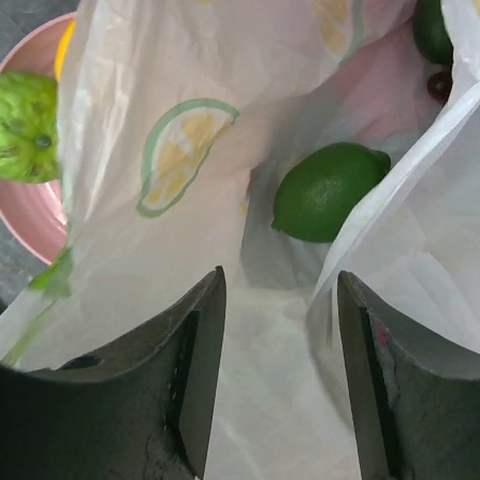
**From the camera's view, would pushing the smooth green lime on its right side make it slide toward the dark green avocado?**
no

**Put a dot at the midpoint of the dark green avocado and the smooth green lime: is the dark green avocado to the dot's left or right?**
right

